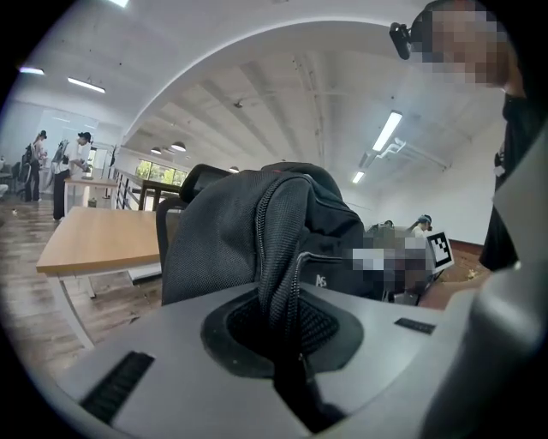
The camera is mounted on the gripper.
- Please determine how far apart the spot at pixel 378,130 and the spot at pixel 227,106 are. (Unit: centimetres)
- 411.5 cm
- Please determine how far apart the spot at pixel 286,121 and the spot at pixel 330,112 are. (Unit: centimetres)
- 145.2 cm
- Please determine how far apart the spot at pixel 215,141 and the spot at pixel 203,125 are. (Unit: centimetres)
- 115.0 cm
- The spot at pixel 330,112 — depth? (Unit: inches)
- 90.8 in
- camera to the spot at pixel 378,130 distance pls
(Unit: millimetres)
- 2179 mm
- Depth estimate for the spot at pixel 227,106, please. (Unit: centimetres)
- 301.3 cm
